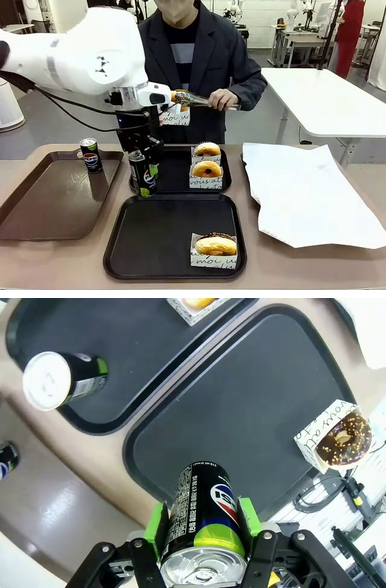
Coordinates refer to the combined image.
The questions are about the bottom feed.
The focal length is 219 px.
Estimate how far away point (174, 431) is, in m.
0.298
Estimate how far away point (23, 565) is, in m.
0.384
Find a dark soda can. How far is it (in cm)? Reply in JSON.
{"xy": [202, 494], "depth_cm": 13.1}
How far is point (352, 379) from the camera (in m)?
0.293
